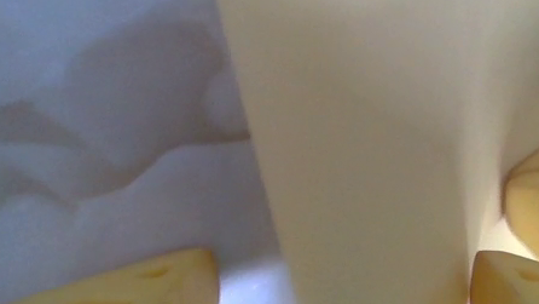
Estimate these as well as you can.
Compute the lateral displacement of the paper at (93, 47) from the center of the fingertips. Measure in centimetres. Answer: 4.1 cm to the left
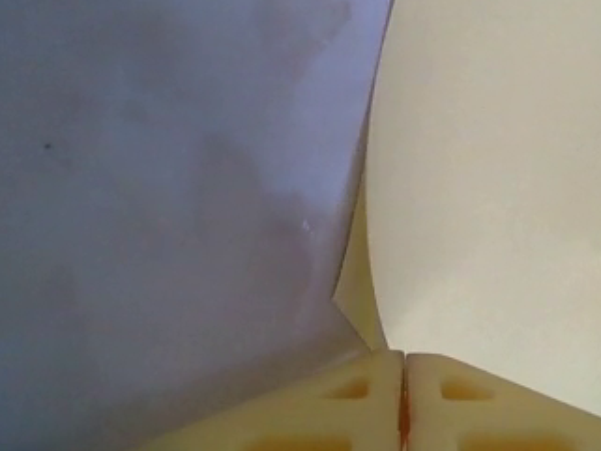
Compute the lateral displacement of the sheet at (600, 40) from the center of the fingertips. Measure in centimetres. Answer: 3.2 cm to the right
